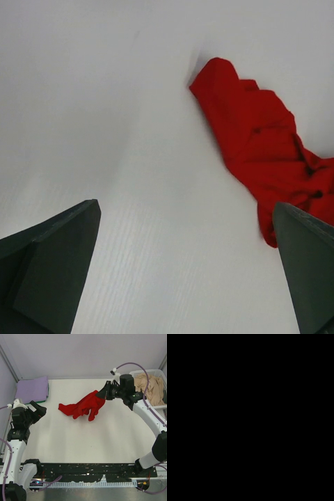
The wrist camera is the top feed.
the bright red t-shirt at pixel <285, 156> forward separation from the jaw tips along the gripper's pointing direction (centimeters): 18.5
end effector lateral offset to the bright red t-shirt at pixel <285, 156> (centimeters): 13.0 right
